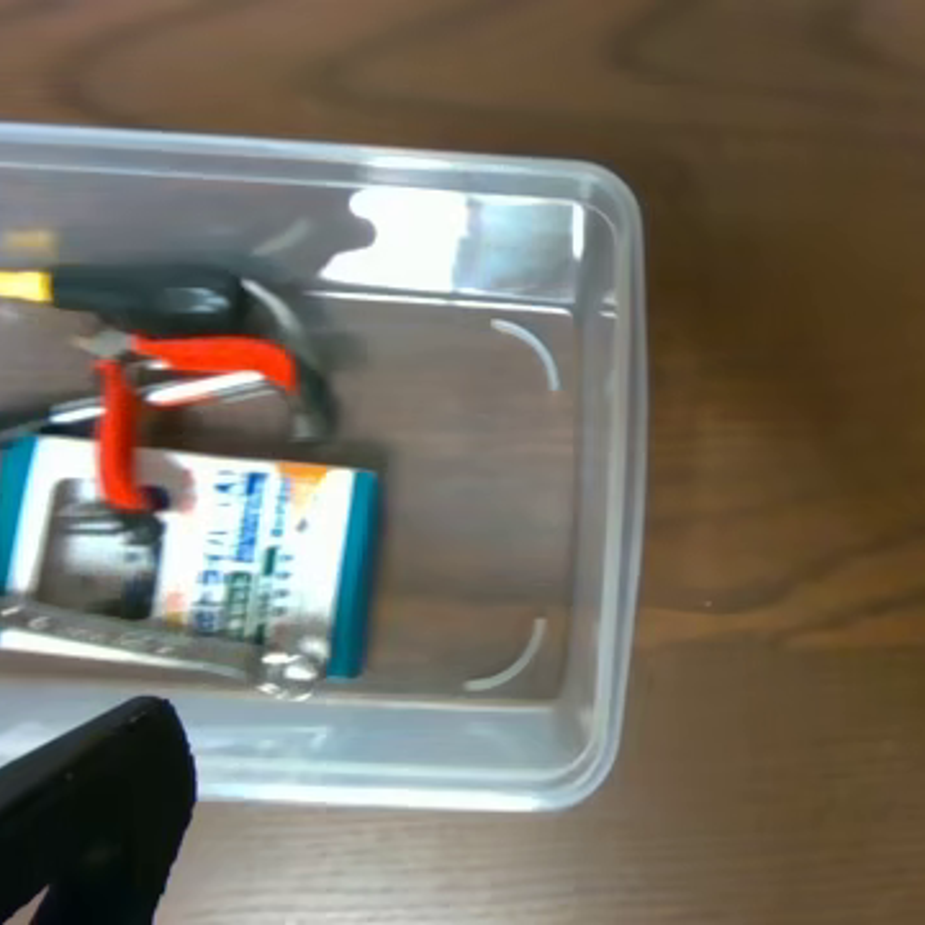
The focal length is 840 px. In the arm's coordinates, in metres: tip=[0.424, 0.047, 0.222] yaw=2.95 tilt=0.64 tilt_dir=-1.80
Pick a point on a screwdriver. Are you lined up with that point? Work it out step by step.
Screwdriver: at (158, 299)
Spot straight below the gripper: (549, 675)
Gap right in the image ≈ -0.152 m
Gap up in the image ≈ 0.139 m
Image right, in the arm's axes = (cos(yaw), sin(yaw)) = (cos(2.95), sin(2.95)) = (-0.982, 0.190)
Image up, in the arm's axes = (-sin(yaw), cos(yaw)) = (-0.190, -0.982)
Move = gap right · image right + gap up · image up = -0.152 · (-0.982, 0.190) + 0.139 · (-0.190, -0.982) = (0.123, -0.165) m
Goal = tip + move = (0.424, 0.047) + (0.123, -0.165) = (0.547, -0.118) m
Length of the move = √(0.123² + (-0.165)²) = 0.206 m
Lined up (within 0.02 m)? 0.206 ≥ 0.02, so no
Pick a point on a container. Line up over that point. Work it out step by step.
Container: at (450, 260)
Spot straight below the gripper: (549, 675)
Gap right in the image ≈ -0.040 m
Gap up in the image ≈ 0.152 m
Image right, in the arm's axes = (cos(yaw), sin(yaw)) = (cos(2.95), sin(2.95)) = (-0.982, 0.190)
Image up, in the arm's axes = (-sin(yaw), cos(yaw)) = (-0.190, -0.982)
Move = gap right · image right + gap up · image up = -0.040 · (-0.982, 0.190) + 0.152 · (-0.190, -0.982) = (0.010, -0.157) m
Goal = tip + move = (0.424, 0.047) + (0.010, -0.157) = (0.434, -0.110) m
Length of the move = √(0.010² + (-0.157)²) = 0.157 m
Lined up to begin with (within 0.02 m)? 0.157 ≥ 0.02, so no
